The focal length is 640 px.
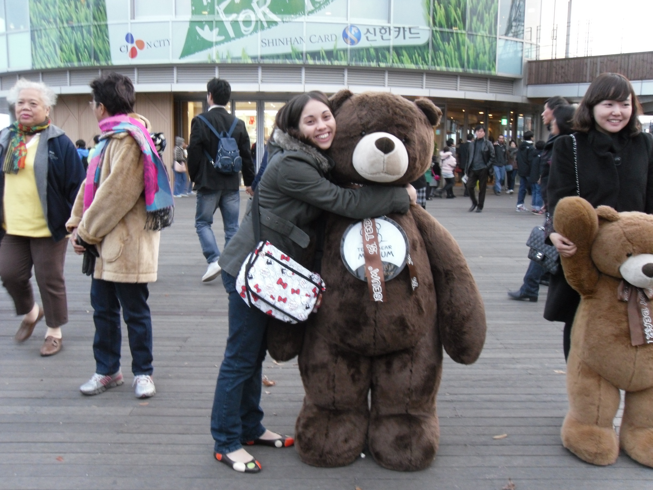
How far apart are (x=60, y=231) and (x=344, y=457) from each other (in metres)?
2.77

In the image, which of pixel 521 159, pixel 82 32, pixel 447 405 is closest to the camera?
pixel 447 405

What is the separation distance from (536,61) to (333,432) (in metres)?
21.2

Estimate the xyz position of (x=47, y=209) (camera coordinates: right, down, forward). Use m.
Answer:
(-2.00, -0.25, 4.54)

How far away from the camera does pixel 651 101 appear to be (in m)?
20.2

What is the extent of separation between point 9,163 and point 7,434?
2.05m

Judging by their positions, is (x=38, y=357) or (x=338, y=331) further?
(x=38, y=357)

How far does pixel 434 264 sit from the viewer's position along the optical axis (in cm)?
311

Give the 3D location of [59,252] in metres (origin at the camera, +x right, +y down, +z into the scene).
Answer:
(-2.00, 0.05, 4.76)

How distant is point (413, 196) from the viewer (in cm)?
312

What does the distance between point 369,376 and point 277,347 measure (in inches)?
19.0

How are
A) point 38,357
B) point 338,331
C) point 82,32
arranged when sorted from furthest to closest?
point 82,32
point 38,357
point 338,331

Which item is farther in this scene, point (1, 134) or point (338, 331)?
point (1, 134)

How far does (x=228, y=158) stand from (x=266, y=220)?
152 inches

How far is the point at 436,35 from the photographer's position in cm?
2012

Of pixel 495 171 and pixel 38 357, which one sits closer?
pixel 38 357

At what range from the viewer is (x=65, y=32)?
2011 centimetres

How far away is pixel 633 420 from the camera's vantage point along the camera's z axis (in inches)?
125

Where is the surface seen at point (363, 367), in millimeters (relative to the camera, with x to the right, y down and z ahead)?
(183, 597, 3105)

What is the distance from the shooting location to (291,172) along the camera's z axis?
2.80 meters

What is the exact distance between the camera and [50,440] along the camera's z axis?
3.36 m

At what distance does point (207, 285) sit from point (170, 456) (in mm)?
3816

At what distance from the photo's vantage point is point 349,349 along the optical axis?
9.91 ft
